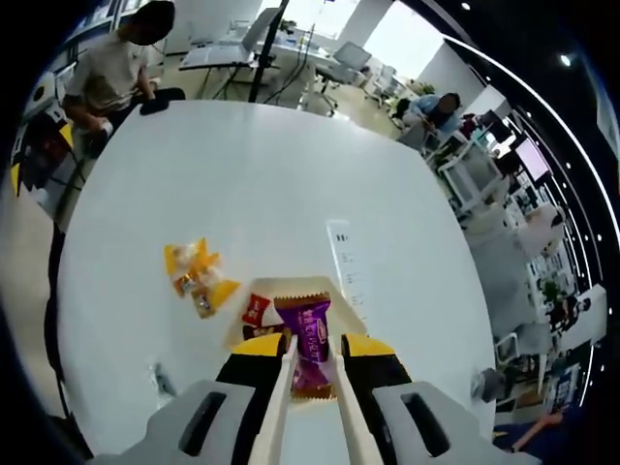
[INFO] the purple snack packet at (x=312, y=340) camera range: 4.8 inches.
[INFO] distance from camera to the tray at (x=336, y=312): 12.5 inches.
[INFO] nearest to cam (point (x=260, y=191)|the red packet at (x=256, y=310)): The red packet at (x=256, y=310).
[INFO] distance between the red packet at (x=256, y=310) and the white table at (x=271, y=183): 10.1 inches.
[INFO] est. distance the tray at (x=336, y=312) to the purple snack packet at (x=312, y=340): 8.2 inches.
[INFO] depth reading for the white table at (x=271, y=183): 16.0 inches.
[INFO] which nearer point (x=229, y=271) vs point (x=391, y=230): Point (x=229, y=271).
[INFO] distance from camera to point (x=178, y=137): 14.8 inches.
